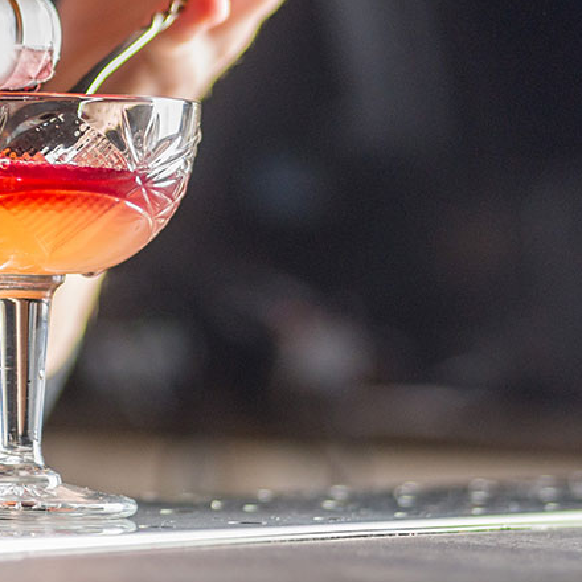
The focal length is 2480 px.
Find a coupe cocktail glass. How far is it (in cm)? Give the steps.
Position in the image: (23, 240)
Endpoints: (13, 516), (29, 94)
Span in pixels = sqrt((29 - 13)**2 + (516 - 94)**2) = 422 px
True span ~ 11.9 cm
Depth = focal length * true span / span in pixels = 2480 * 11.9 / 422 = 69.9 cm
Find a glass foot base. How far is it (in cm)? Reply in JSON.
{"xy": [16, 503], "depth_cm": 69.1}
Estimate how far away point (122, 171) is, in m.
0.70
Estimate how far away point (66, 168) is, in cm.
69.2
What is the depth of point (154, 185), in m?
0.71
